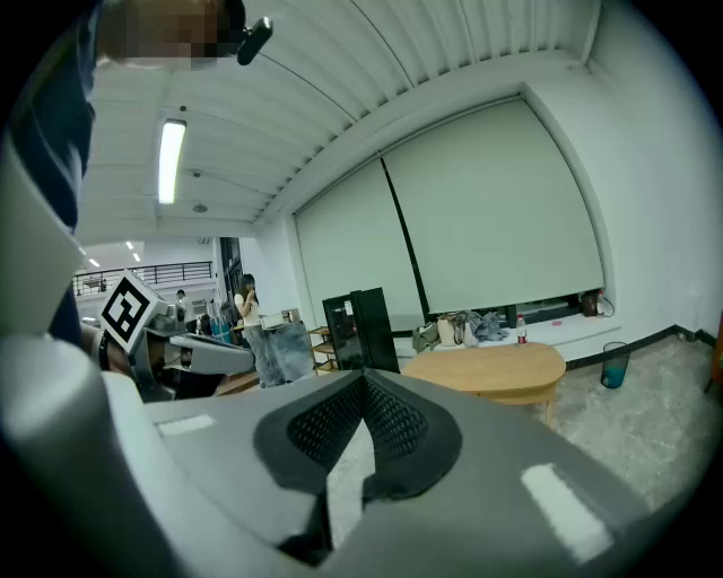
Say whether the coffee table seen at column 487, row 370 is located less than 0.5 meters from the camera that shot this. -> No
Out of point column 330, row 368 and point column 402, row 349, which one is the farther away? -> Point column 330, row 368
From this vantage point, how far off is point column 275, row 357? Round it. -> 2.1 meters
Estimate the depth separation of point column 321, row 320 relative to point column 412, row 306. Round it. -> 0.9 meters
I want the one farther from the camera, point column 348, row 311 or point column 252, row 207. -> Point column 252, row 207
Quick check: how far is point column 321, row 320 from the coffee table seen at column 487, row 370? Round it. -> 2.3 meters
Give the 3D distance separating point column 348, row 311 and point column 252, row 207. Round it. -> 2.8 meters
